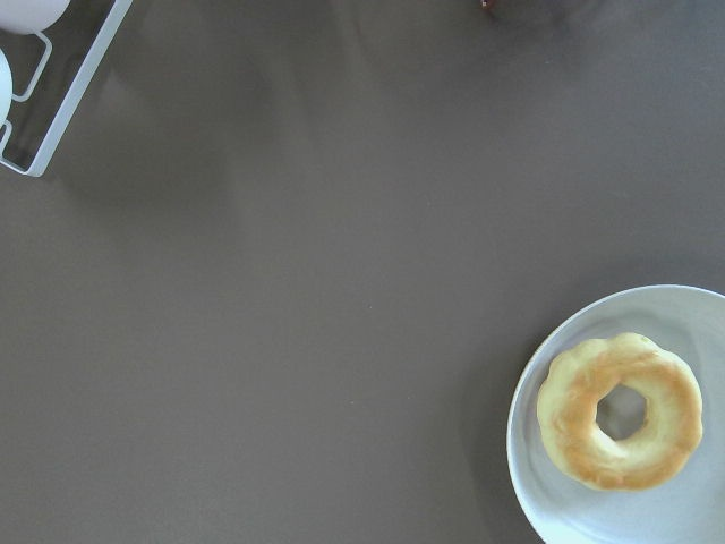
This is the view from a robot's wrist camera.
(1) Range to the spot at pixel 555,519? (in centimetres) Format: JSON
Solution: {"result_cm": 35.0}
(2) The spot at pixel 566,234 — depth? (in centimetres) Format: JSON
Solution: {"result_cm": 35.2}
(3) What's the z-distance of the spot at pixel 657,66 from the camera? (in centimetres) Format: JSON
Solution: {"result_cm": 34.8}
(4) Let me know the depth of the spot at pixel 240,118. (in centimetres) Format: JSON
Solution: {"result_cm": 35.1}
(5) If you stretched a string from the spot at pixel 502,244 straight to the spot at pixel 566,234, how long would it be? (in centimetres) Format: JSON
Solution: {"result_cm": 4.4}
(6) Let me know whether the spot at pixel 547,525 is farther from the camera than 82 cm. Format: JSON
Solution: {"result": false}
